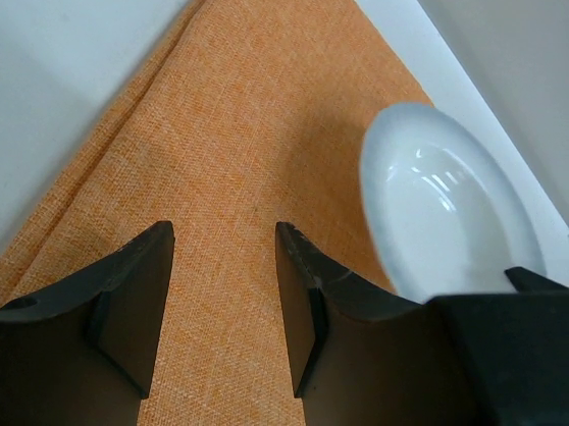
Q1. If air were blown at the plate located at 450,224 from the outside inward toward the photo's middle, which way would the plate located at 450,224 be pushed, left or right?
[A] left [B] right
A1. A

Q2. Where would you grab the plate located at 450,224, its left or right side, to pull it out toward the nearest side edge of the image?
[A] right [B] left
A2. A

